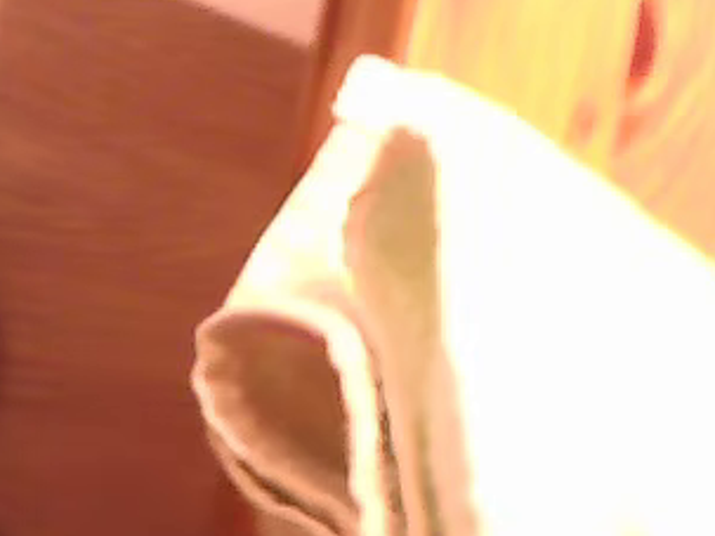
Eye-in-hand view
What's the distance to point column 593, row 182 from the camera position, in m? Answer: 0.186 meters
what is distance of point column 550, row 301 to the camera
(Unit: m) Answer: 0.182 meters
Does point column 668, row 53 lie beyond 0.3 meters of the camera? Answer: No
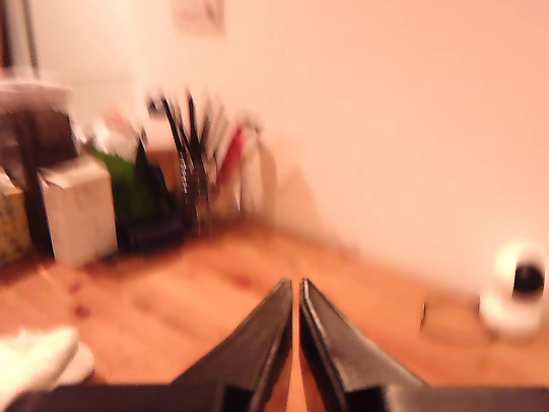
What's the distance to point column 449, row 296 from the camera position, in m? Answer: 0.742 meters
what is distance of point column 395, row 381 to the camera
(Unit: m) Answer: 0.079 meters
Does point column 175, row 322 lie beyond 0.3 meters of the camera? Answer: Yes
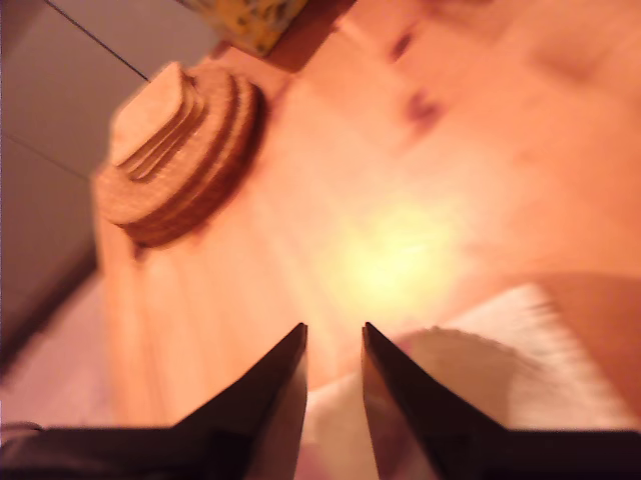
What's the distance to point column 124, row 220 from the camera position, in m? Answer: 0.401 meters
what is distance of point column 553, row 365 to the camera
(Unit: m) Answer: 0.193 meters
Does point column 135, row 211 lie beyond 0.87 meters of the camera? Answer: No
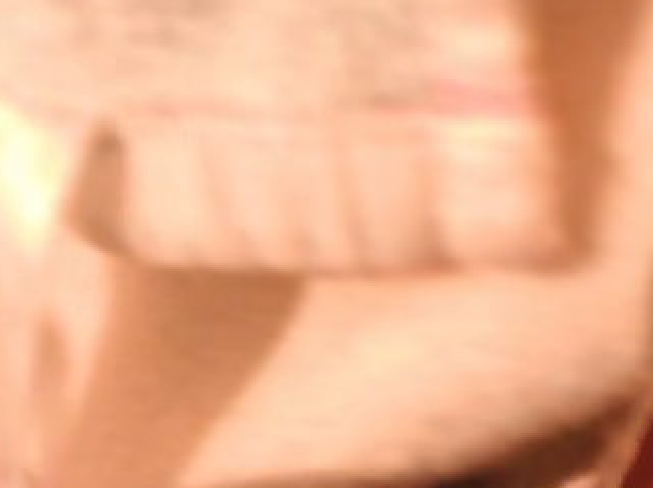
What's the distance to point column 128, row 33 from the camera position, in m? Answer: 0.118 meters
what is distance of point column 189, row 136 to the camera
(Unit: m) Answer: 0.122 meters
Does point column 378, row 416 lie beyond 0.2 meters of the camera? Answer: No
